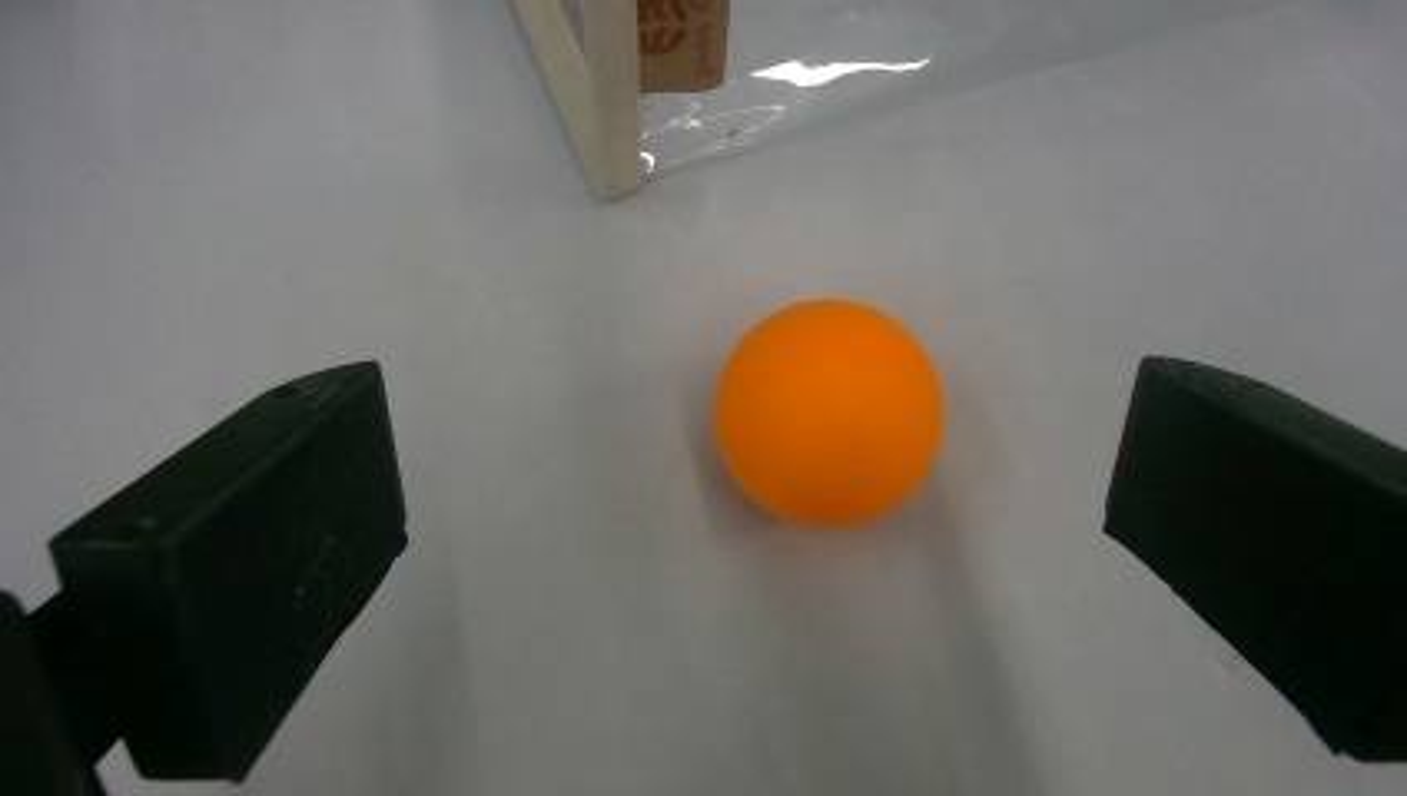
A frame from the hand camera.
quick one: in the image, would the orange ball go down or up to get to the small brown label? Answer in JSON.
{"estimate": "up"}
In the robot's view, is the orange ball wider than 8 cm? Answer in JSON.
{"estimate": false}
